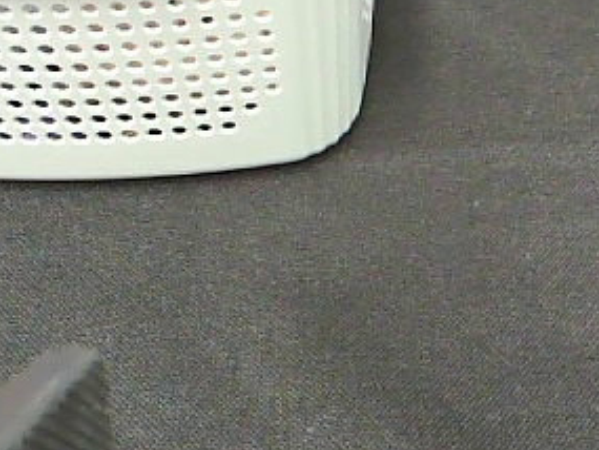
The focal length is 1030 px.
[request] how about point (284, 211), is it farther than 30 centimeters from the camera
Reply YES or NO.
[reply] YES
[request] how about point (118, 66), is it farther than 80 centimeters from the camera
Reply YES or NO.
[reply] NO
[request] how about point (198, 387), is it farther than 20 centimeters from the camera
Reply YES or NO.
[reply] YES
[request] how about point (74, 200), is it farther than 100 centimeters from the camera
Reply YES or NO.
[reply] NO
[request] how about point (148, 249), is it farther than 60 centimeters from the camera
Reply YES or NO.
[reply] NO
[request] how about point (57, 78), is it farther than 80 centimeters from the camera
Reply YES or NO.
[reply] NO
